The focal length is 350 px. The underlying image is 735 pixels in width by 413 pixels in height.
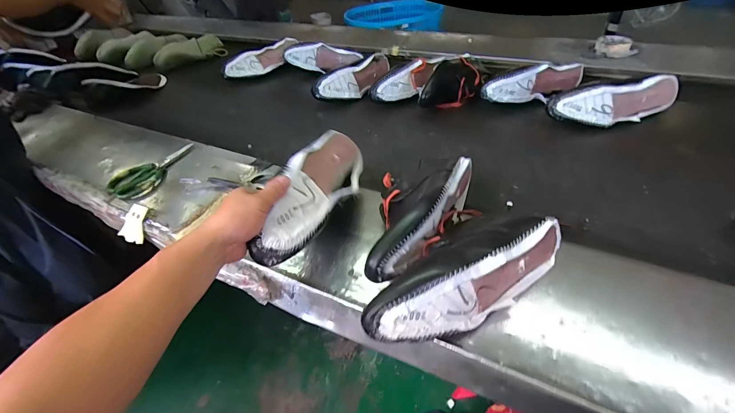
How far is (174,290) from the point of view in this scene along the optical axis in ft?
1.146

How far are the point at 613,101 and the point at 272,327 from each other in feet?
3.628

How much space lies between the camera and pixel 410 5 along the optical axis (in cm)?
205.8

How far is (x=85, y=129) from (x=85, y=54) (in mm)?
490

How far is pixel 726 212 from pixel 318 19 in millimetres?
2071

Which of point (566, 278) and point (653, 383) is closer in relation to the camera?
point (653, 383)

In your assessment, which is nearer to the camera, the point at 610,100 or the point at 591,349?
the point at 591,349

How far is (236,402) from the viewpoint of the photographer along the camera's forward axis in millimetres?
1029

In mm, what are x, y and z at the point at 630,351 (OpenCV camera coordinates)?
(292, 162, 384)

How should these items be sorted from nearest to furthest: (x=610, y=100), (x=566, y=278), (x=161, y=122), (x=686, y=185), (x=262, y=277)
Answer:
(x=566, y=278) < (x=262, y=277) < (x=686, y=185) < (x=610, y=100) < (x=161, y=122)

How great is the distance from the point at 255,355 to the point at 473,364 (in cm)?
89.6

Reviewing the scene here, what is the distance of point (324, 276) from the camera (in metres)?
0.508

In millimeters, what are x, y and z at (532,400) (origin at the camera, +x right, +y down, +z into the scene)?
(180, 211, 377)

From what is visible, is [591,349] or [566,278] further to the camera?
[566,278]

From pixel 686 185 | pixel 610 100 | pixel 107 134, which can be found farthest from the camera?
pixel 107 134

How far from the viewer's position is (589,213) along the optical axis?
1.922ft

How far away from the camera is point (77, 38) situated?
118.8 cm

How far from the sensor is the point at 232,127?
89.7cm

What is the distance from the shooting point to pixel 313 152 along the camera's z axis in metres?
0.530

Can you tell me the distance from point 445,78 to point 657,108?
0.459 m

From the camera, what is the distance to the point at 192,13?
5.007 ft

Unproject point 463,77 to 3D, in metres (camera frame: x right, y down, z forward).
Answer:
(0.235, -0.316, 0.846)

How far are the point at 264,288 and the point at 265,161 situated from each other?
0.305m
